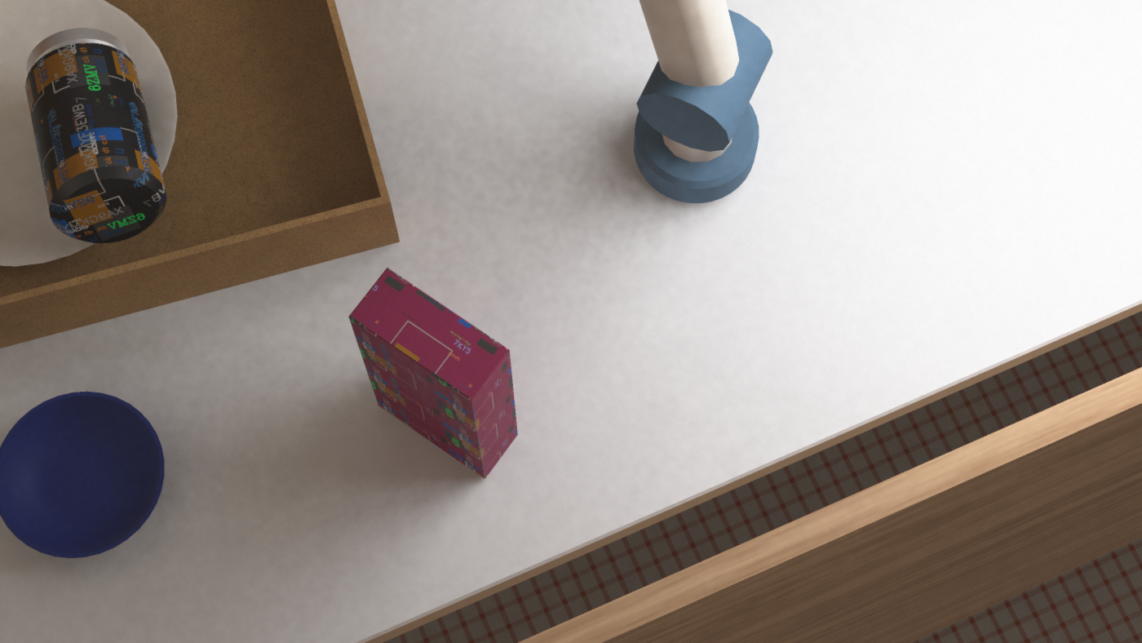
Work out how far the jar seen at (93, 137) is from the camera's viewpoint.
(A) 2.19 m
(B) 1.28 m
(B)
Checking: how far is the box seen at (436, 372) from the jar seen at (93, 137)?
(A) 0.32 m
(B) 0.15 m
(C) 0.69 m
(A)
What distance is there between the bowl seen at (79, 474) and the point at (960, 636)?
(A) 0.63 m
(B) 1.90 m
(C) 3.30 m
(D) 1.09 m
(D)
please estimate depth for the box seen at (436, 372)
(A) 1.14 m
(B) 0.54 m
(A)
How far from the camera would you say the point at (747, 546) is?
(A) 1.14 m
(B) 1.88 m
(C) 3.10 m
(A)
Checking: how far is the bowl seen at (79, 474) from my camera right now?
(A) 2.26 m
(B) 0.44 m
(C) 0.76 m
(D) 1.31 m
(D)
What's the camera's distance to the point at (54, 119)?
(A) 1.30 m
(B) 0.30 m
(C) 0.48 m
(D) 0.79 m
(A)
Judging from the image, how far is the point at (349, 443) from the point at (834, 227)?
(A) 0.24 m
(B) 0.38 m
(B)
